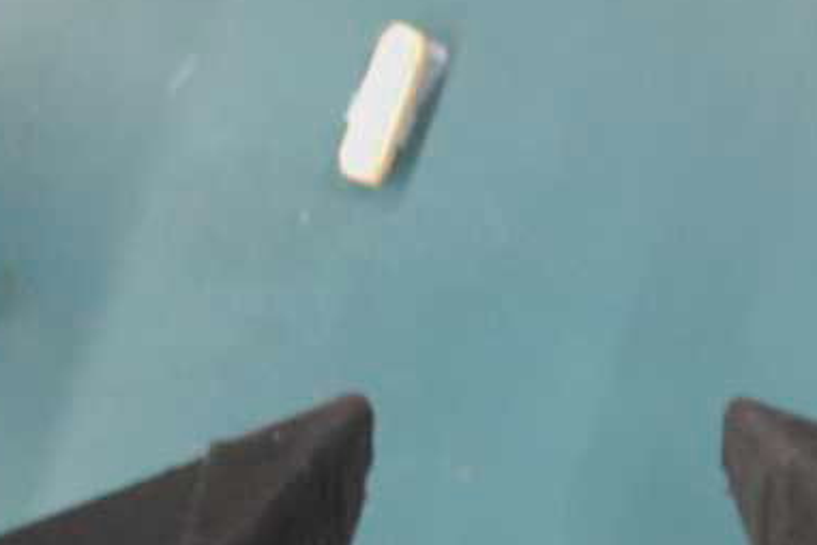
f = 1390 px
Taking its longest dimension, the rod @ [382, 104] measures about 2.5 cm.
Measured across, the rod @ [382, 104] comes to 1.2 cm.
